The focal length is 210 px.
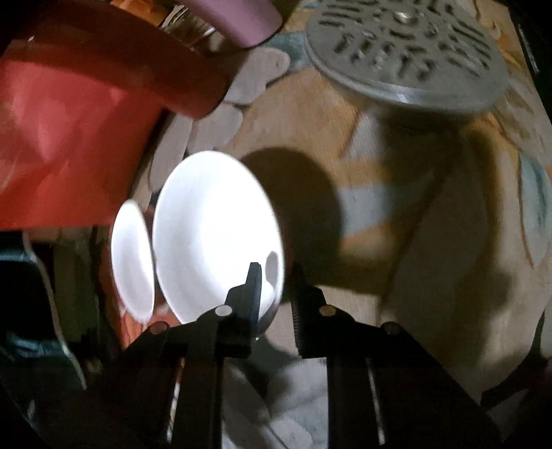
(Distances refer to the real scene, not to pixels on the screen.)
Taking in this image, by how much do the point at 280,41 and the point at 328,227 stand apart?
6.91 inches

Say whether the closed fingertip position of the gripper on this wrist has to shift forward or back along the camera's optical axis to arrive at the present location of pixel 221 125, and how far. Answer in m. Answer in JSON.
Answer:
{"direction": "forward", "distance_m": 0.042}

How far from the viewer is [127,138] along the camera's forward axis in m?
0.190

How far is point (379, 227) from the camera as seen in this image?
0.108 meters

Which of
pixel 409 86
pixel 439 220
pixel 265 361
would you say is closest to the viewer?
pixel 409 86

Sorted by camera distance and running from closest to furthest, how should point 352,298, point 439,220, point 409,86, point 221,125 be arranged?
point 409,86, point 439,220, point 352,298, point 221,125

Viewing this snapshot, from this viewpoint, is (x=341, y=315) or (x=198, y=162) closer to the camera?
(x=341, y=315)

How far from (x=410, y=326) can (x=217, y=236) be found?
14.0cm

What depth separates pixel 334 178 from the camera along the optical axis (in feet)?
0.400

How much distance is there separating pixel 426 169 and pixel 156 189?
0.254m

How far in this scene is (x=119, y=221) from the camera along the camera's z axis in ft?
0.581

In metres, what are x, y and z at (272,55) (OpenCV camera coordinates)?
(0.000, -0.150, 0.149)

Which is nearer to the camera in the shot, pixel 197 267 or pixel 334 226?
pixel 334 226

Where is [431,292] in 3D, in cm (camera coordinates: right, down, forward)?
(9.0, 4.1, 8.9)

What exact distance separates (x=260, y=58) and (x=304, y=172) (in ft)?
0.419

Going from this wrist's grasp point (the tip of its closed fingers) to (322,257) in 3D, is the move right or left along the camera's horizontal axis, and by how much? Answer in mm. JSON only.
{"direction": "right", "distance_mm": 29}

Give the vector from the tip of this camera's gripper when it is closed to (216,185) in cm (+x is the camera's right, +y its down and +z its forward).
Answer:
(-3.7, -5.9, 0.2)

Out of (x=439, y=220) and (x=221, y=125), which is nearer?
(x=439, y=220)

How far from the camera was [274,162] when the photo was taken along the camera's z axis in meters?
0.142

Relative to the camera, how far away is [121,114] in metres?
0.160

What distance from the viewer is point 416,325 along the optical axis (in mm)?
91

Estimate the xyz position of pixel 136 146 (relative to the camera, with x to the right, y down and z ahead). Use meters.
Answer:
(-0.170, -0.093, 0.212)

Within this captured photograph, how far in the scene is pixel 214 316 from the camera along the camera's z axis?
2.87 inches

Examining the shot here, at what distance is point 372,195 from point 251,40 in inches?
7.25

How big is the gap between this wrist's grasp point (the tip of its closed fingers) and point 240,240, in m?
0.033

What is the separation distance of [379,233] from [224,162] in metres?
0.097

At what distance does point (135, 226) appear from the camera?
18.1 centimetres
